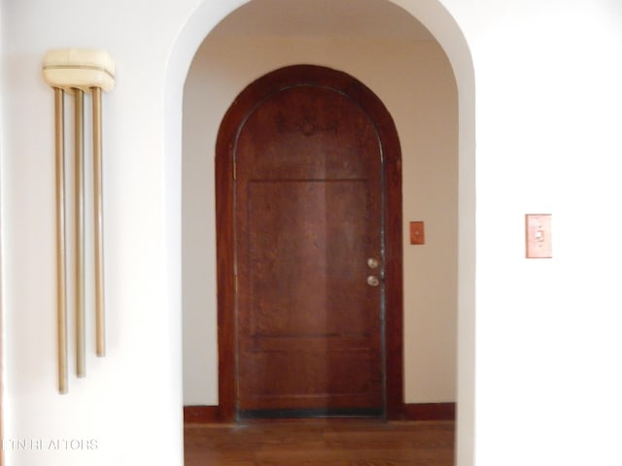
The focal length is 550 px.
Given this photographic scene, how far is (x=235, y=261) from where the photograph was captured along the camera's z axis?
309 centimetres

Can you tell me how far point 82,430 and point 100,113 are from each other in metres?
0.89

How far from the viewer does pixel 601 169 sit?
160 centimetres

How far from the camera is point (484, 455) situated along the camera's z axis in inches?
62.5

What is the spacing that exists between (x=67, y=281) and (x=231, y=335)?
1642mm

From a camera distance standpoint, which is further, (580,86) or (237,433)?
(237,433)

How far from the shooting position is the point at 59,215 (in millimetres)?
1504

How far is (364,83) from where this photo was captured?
3.10m

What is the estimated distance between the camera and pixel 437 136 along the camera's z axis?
3129mm

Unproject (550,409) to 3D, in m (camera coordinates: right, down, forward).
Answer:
(0.70, 0.51, 1.59)

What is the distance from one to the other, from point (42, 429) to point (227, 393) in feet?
5.33

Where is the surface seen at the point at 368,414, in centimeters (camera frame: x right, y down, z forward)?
(33, 104, 315)

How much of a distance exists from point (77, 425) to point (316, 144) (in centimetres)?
199

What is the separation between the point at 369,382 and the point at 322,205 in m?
1.06

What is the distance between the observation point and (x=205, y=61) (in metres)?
3.05

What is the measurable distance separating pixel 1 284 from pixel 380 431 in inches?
84.3

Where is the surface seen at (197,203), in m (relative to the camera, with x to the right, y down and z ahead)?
(-0.64, -0.17, 3.08)

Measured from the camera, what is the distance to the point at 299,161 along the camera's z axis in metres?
3.08

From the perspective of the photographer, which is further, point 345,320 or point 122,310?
point 345,320

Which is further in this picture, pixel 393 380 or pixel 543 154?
pixel 393 380

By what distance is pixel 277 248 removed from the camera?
310cm
